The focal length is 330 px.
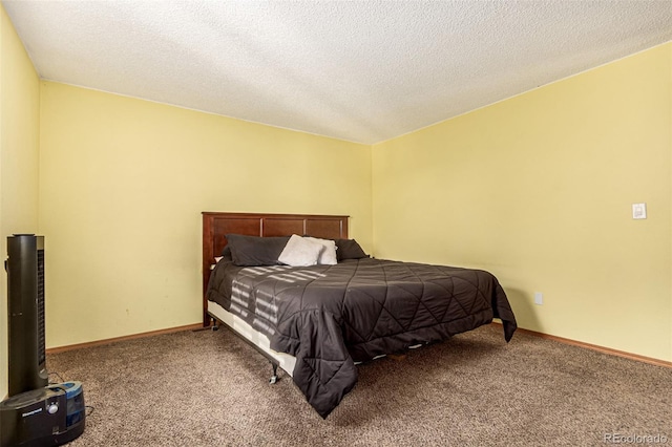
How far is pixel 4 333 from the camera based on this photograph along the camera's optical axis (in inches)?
73.5

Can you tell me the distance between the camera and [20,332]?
1686 mm

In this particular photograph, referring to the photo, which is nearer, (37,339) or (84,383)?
(37,339)

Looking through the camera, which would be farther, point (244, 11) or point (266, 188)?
point (266, 188)

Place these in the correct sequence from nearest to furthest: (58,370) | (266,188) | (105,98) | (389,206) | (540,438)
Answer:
(540,438) → (58,370) → (105,98) → (266,188) → (389,206)

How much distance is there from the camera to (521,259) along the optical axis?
3.23 meters

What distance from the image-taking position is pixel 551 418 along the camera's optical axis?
1717 mm

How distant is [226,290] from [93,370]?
1041 millimetres

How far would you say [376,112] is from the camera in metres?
3.71

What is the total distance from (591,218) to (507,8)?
6.01 feet

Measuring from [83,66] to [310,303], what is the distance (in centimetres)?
263

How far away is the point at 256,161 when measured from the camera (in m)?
3.96

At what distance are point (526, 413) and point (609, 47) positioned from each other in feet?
8.56

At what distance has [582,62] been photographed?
264cm

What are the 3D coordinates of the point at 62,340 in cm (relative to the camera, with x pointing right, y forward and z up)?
(-232, 280, -99)

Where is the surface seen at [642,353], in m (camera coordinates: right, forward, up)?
(2.29, 2.47, -0.97)

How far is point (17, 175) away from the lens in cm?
213

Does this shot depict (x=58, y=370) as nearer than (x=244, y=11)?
No

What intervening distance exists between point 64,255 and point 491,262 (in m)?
4.03

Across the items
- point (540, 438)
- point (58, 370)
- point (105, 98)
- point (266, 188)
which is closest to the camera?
point (540, 438)

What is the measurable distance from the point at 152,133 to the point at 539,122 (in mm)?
3738

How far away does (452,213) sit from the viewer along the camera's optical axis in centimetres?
388

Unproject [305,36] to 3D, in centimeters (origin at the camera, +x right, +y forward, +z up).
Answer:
(-21, 223, 126)
